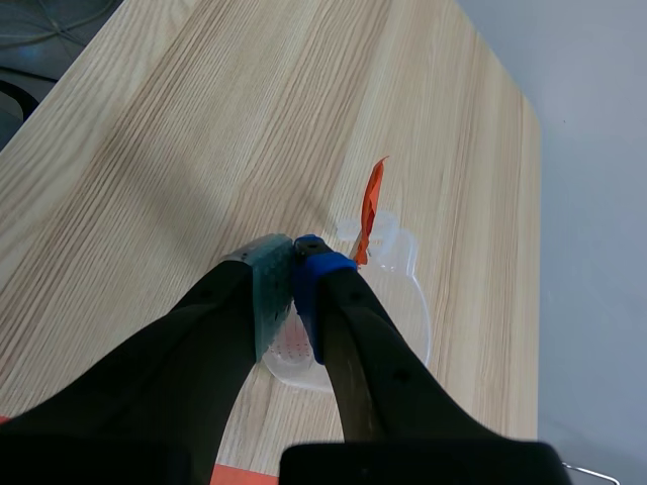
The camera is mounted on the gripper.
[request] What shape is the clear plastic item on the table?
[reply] It is a shallow form with rounded edges.
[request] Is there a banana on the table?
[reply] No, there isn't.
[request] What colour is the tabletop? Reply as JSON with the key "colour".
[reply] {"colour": "light brown"}
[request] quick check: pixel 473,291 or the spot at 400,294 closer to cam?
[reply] spot at 400,294
